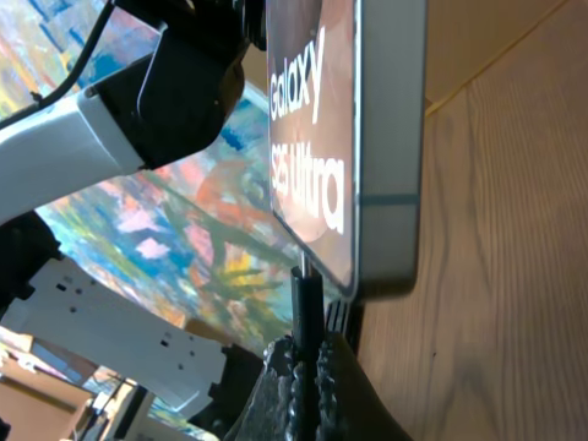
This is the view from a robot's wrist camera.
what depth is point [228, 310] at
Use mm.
Looks like 1526 millimetres.
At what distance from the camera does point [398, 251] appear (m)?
About 0.048 metres.
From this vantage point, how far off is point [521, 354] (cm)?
Around 32.3 centimetres.
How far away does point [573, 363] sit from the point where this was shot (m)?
Point [573, 363] sits about 0.284 metres away.
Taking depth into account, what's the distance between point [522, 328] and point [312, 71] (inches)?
They're about 13.9 inches apart.
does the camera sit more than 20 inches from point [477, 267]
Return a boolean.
False
